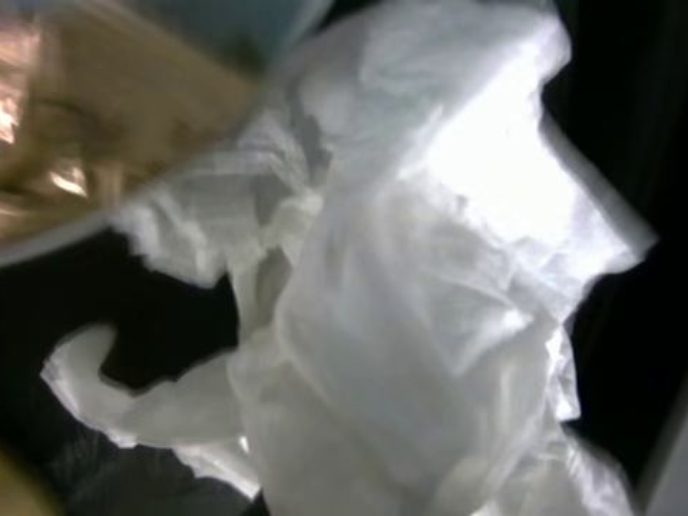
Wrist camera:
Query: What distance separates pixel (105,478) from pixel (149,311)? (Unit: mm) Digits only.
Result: 50
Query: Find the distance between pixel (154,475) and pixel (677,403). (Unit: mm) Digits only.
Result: 150
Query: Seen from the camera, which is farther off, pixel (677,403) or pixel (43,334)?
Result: pixel (677,403)
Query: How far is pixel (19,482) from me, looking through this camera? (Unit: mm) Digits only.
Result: 112
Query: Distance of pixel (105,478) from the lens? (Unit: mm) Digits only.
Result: 120
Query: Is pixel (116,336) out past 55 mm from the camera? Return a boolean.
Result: True
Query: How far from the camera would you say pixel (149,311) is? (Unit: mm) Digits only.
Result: 106
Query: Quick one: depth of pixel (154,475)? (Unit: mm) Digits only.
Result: 122
